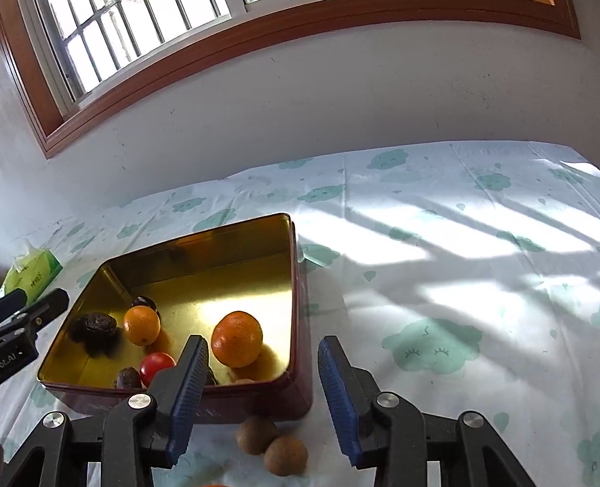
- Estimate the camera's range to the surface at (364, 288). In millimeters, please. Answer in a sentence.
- The surface at (364, 288) has a depth from the camera of 246 mm.
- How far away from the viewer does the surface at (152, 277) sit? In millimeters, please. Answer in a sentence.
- The surface at (152, 277) appears at a camera distance of 321 mm.
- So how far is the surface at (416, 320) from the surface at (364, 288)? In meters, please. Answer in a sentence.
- The surface at (364, 288) lies at a distance from the surface at (416, 320) of about 0.055 m.
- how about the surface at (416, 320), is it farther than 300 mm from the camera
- no
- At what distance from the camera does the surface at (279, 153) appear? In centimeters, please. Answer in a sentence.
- Seen from the camera, the surface at (279, 153) lies at a depth of 63.9 cm.
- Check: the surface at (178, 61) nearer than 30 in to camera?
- yes
